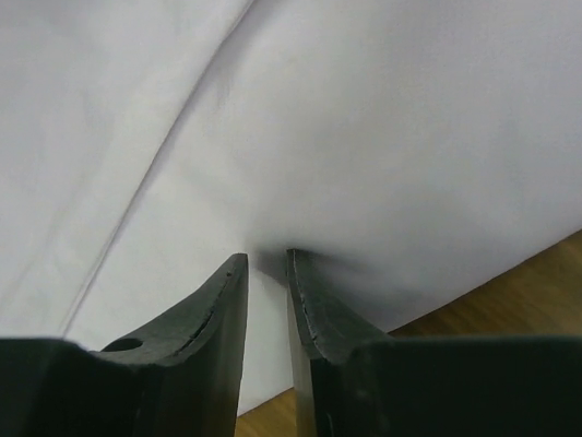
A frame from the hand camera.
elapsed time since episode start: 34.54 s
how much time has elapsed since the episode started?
34.54 s
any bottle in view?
no
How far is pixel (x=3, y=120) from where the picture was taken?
19.7 cm
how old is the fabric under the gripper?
can't tell from the photo
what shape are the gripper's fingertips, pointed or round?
narrow and pointed
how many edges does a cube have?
12
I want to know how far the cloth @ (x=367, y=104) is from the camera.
11.9 cm
